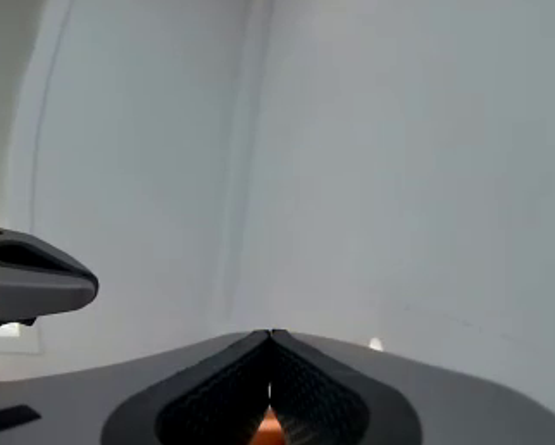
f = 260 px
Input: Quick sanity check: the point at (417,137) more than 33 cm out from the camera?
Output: yes
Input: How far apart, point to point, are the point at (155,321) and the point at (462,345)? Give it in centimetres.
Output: 118.2 cm
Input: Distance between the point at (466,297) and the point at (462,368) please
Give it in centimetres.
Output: 16.4 cm
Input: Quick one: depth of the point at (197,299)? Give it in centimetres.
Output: 120.6 cm
